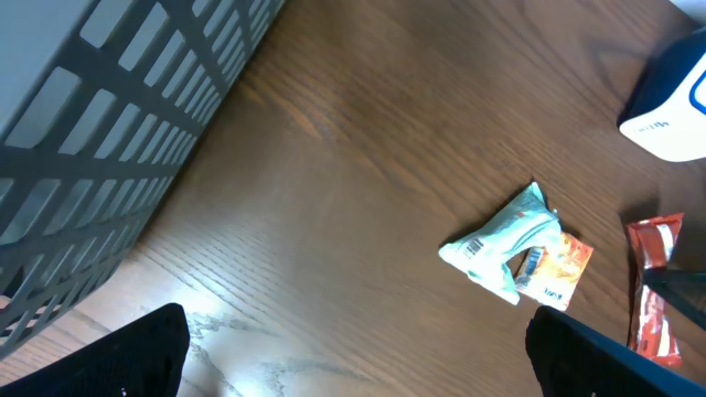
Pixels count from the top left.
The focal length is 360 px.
**Question:** Is the orange packet at column 549, row 271 located on the left relative to the gripper in this image? Reply YES or NO.
**Answer:** NO.

**Question:** distance from fingertips to the red packet at column 653, row 233? I need it in cm.
**Answer:** 43.8

**Question:** Compute the distance along the gripper's forward axis from the finger tips to the grey slatted basket at column 102, row 132. I need it in cm.
**Answer:** 7.2

